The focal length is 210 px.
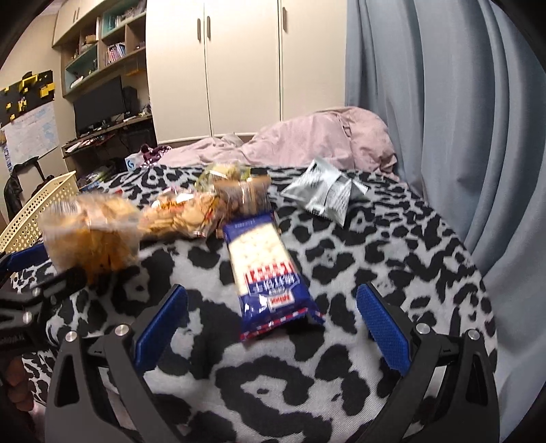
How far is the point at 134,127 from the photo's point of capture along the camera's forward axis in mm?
1301

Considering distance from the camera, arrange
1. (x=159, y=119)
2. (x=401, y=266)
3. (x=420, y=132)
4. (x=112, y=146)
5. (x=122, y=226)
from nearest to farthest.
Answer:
(x=122, y=226)
(x=401, y=266)
(x=420, y=132)
(x=159, y=119)
(x=112, y=146)

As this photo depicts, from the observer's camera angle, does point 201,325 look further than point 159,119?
No

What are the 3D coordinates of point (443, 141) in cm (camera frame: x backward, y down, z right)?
(-32.4, -18.6, 38.1)

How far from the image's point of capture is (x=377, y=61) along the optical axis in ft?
2.282

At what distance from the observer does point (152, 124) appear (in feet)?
4.119

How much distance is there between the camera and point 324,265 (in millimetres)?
181

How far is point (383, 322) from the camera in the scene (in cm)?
7.7

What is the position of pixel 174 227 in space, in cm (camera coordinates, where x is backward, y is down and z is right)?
(-19.7, 0.3, -9.9)

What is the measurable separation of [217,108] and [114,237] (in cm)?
127.0

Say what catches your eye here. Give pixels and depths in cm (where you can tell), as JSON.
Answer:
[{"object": "crumpled silver foil pouch", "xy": [324, 194], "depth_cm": 22.6}, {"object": "dark monitor", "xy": [99, 102]}]

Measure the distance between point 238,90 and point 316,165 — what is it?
1.099 m

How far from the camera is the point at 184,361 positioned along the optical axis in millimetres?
109

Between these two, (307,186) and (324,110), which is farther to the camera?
(324,110)

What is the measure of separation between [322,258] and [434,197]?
16.52 inches

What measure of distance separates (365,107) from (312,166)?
106.7 cm

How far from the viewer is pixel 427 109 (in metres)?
0.373

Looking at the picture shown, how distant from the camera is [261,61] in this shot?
3.074 feet
